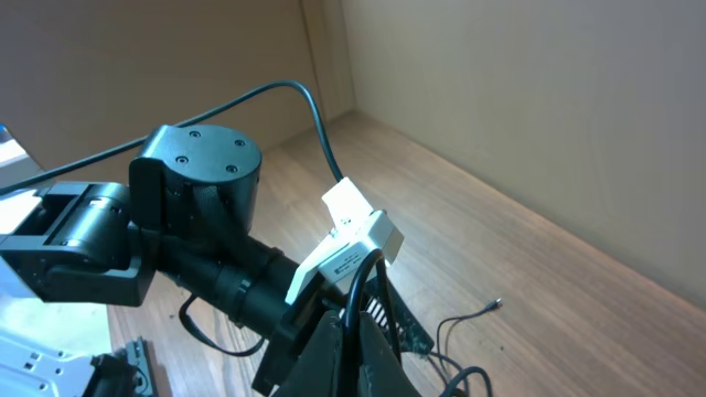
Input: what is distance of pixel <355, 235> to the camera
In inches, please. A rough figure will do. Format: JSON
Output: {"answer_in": 8}
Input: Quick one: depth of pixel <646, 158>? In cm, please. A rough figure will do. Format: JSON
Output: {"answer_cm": 50}
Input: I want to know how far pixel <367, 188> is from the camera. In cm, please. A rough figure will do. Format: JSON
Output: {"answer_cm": 85}
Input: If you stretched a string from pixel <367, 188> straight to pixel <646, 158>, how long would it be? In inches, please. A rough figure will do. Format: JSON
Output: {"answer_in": 20}
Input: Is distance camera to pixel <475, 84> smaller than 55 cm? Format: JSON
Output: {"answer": false}
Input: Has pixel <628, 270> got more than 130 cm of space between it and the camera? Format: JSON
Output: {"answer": false}
